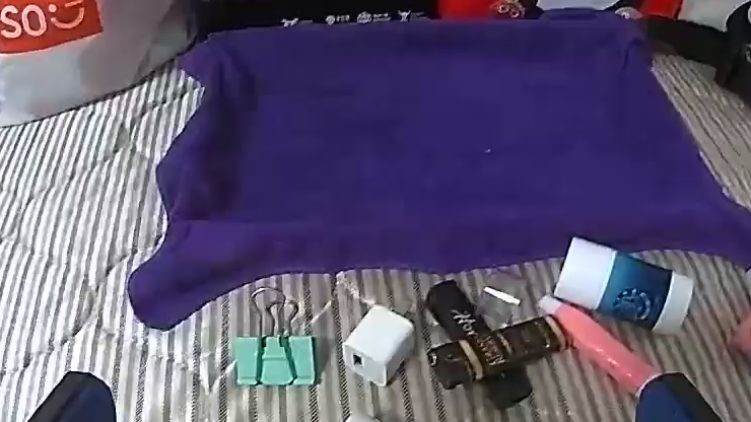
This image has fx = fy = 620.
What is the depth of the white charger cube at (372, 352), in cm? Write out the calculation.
True size ~ 3.9 cm
Opposite edges: (359, 375), (397, 312)
Apparent size = sqrt((397 - 359)**2 + (375 - 312)**2) = 74 px
Distance from the camera = focal length * true size / apparent size = 620 * 3.9 / 74 = 32.7 cm
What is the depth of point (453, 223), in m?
0.339
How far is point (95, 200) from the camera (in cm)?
41.0
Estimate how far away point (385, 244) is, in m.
0.349
